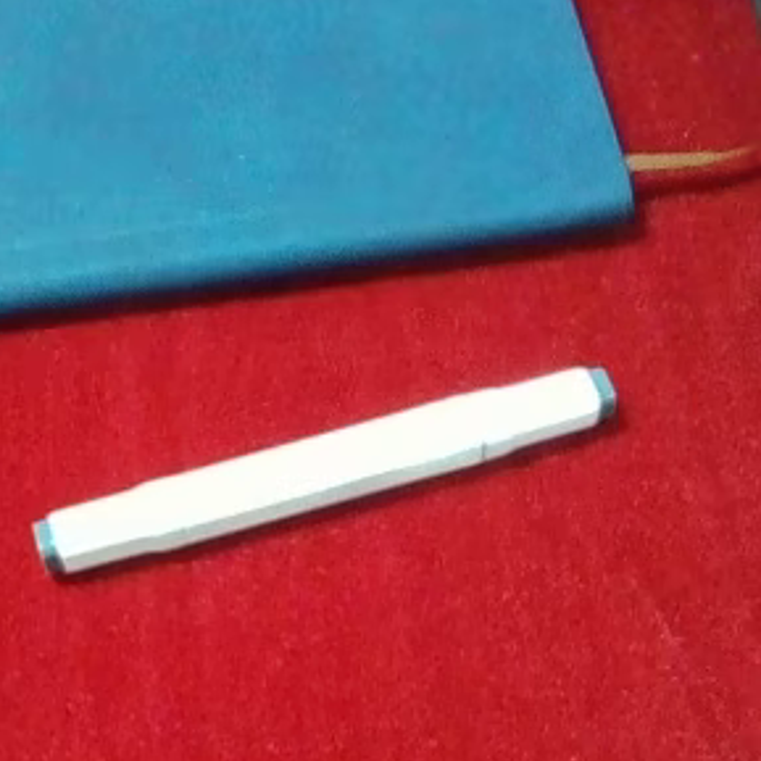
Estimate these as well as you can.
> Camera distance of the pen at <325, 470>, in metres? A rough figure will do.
0.40 m
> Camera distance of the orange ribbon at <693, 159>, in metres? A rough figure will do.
0.45 m
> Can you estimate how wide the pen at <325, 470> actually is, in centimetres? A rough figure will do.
2 cm
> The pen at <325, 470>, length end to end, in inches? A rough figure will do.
6 in
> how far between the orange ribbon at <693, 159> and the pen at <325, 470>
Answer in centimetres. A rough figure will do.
14 cm
